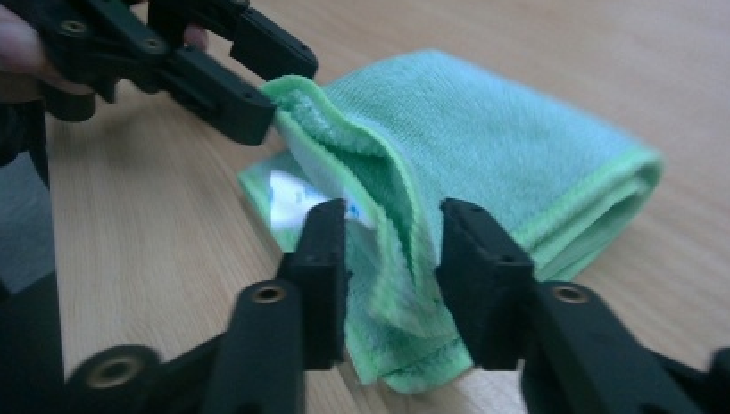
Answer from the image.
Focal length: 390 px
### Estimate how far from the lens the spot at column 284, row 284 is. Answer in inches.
2.7 in, roughly.

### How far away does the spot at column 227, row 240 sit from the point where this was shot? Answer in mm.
Estimated at 170 mm.

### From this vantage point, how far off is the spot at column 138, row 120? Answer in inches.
Its depth is about 9.9 in.

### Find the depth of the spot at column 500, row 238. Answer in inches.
Close to 3.1 in.

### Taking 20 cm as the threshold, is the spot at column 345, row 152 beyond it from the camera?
nope

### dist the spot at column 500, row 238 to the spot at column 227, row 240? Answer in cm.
Roughly 12.7 cm in a straight line.

